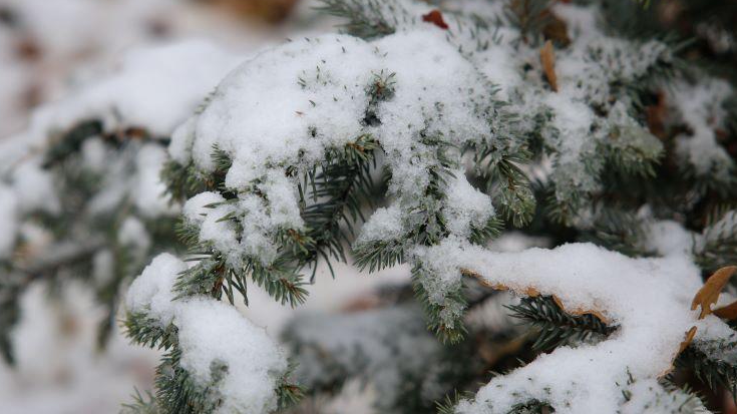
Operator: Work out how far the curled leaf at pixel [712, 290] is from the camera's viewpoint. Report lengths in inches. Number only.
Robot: 11.8
